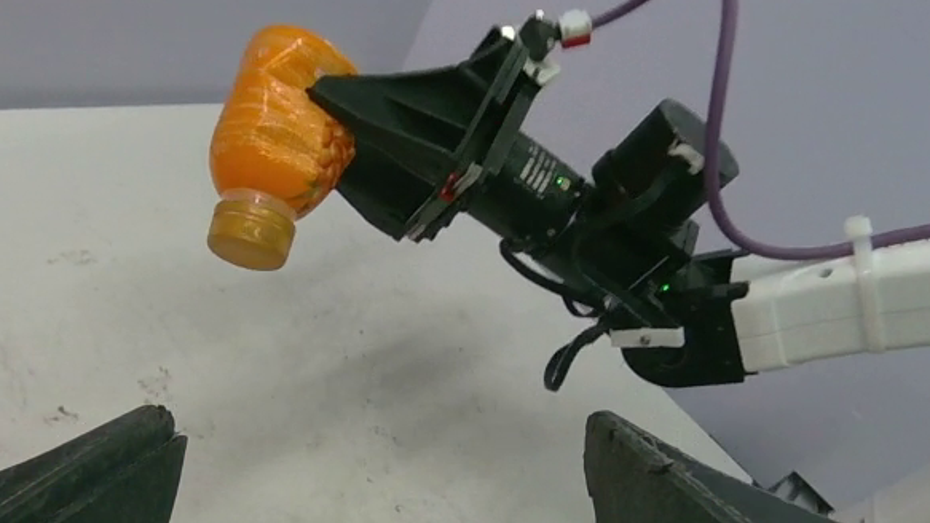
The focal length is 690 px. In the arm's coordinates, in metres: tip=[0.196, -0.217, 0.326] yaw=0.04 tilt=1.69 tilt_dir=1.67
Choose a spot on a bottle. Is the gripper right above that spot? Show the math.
Bottle: pixel (279, 152)
Going straight down, the gripper lands: below the image
Gap right in the image ≈ -0.033 m
Gap up in the image ≈ 0.203 m
Image right, in the arm's axes = (cos(yaw), sin(yaw)) = (cos(0.04), sin(0.04)) = (0.999, 0.040)
Image up, in the arm's axes = (-sin(yaw), cos(yaw)) = (-0.040, 0.999)
Move = gap right · image right + gap up · image up = -0.033 · (0.999, 0.040) + 0.203 · (-0.040, 0.999) = (-0.041, 0.201) m
Goal = tip + move = (0.196, -0.217) + (-0.041, 0.201) = (0.155, -0.016) m
Distance to move = √((-0.041)² + 0.201²) = 0.205 m
Lined up (within 0.02 m)? 0.205 ≥ 0.02, so no
